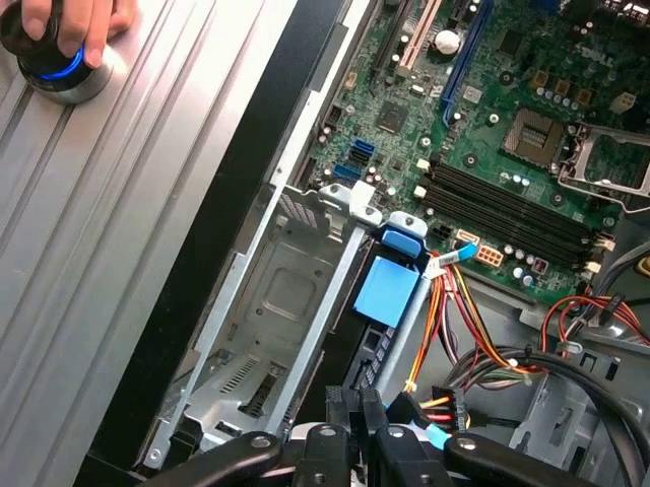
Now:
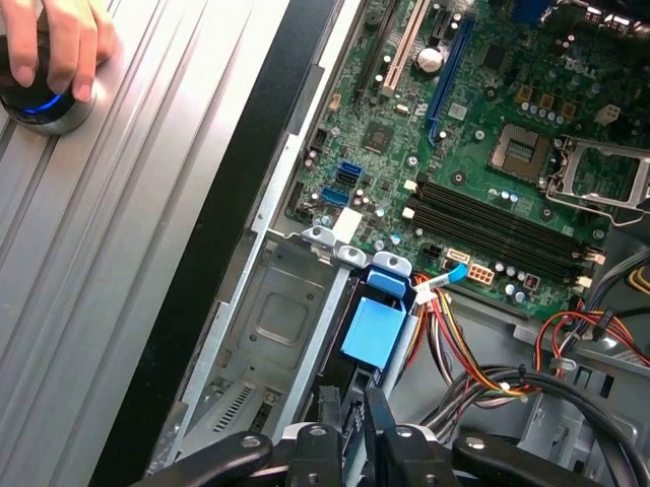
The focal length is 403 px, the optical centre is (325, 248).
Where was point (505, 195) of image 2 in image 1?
[517, 179]
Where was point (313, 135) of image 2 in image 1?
[328, 112]
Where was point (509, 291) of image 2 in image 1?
[517, 274]
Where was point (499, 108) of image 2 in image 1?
[514, 92]
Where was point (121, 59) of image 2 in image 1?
[140, 30]
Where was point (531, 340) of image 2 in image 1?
[537, 324]
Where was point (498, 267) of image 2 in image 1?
[507, 249]
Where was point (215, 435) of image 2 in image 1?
[222, 395]
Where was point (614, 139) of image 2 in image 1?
[629, 128]
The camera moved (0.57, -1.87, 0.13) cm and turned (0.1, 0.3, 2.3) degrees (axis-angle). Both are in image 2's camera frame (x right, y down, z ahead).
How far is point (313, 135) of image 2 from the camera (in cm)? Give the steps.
In image 1: (328, 112)
Lens distortion: small
Corrected for the turn = (328, 112) rotated by (-0.1, -0.3, -2.3) degrees = (320, 113)
Disparity in y = 113 − 135 = -22 px
Pixels from centre = 113 − 248 = -135 px
Depth = (focal length × move down − pixels from centre × move ahead) ÷ disparity = (403 × (-1.87) − (-135) × 0.13) ÷ (-22) = (-753.61 − (-17.55)) ÷ (-22) = -736.06 ÷ (-22) = 33.5 cm
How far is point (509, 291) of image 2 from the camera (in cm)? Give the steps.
In image 1: (517, 274)
Lens distortion: small
Corrected for the turn = (517, 274) rotated by (-0.1, -0.3, -2.3) degrees = (515, 267)
Disparity in y = 267 − 291 = -24 px
Pixels from centre = 267 − 248 = 19 px
Depth = (focal length × move down − pixels from centre × move ahead) ÷ disparity = (403 × (-1.87) − 19 × 0.13) ÷ (-24) = (-753.61 − 2.47) ÷ (-24) = -756.08 ÷ (-24) = 31.5 cm
